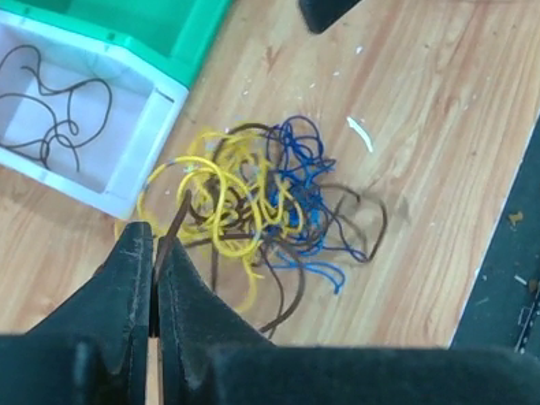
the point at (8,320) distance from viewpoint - 49 cm.
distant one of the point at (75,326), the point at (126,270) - The point at (126,270).
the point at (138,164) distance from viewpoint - 46 cm.
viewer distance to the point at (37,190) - 51 cm.
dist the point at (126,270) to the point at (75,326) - 3 cm.
